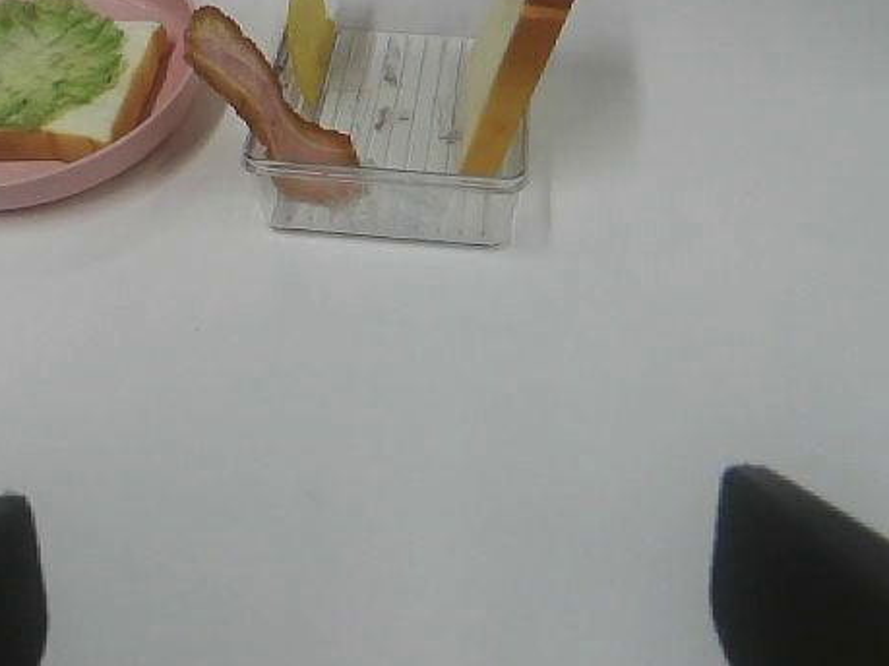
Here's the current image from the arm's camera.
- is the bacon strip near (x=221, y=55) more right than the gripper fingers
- No
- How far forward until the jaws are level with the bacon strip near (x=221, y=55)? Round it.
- 35 cm
